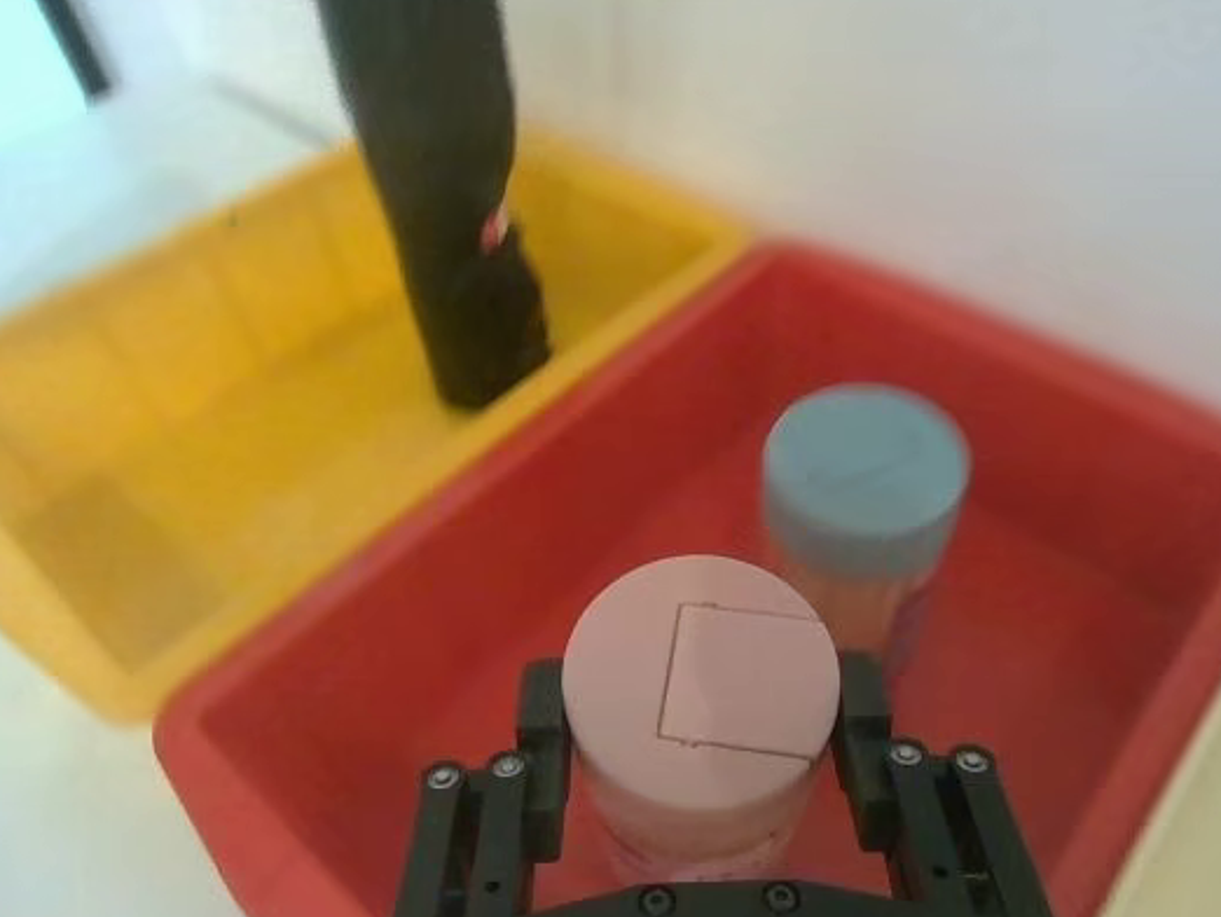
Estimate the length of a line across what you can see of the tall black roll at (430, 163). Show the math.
Actual size ≈ 4.7 cm
Endpoints: (372, 181), (515, 138)
Size in pixels = √((515 - 372)² + (181 - 138)²) = 149 px
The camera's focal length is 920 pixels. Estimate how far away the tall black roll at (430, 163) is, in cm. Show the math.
Depth = focal length × actual size / size in pixels = 920 × 4.7 / 149 = 29.0 cm
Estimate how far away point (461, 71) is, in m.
0.255
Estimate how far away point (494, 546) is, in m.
0.255
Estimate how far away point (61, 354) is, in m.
0.322
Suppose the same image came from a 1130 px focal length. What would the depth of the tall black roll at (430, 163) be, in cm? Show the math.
Depth = focal length × actual size / size in pixels = 1130 × 4.7 / 149 = 35.6 cm
